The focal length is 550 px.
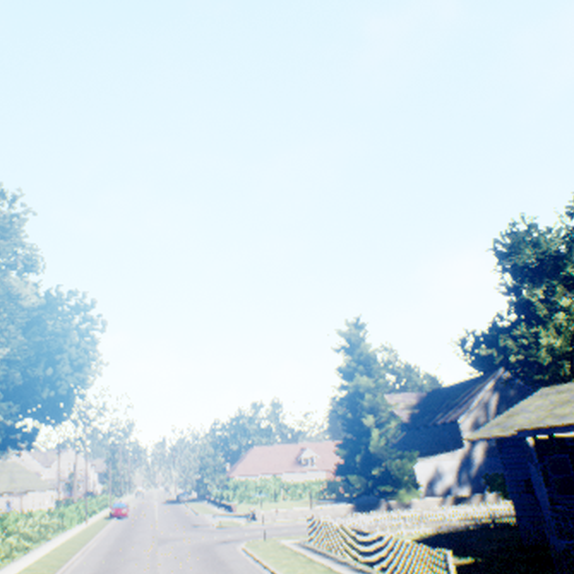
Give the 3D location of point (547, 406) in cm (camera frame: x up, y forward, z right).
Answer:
(-526, 2713, 1110)

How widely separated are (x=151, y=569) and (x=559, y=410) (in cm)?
1872

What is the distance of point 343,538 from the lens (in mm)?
24750

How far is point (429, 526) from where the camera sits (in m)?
31.8

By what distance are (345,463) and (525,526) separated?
23571 mm

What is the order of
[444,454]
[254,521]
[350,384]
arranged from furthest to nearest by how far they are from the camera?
1. [444,454]
2. [350,384]
3. [254,521]

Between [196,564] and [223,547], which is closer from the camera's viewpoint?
[196,564]

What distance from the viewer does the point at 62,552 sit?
30.5 meters

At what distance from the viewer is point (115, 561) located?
2697cm

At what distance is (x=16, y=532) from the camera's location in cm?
3190

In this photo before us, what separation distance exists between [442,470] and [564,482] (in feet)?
95.5

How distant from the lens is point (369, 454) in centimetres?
4790

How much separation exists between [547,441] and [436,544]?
285 inches

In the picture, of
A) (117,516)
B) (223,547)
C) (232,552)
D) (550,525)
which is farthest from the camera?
(117,516)

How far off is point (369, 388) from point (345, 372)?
8.26 feet

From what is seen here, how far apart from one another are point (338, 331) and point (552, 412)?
26.0m

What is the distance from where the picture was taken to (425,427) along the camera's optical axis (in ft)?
196

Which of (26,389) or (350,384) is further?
(350,384)

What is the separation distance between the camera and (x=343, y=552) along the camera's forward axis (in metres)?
24.9

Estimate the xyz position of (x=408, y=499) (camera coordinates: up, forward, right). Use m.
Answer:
(-16.54, 46.08, 8.86)

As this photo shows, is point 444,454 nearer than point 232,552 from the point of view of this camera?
No

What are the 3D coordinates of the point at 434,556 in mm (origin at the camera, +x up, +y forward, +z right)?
(-7714, 17184, 3982)

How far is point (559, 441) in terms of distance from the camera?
24.8 m
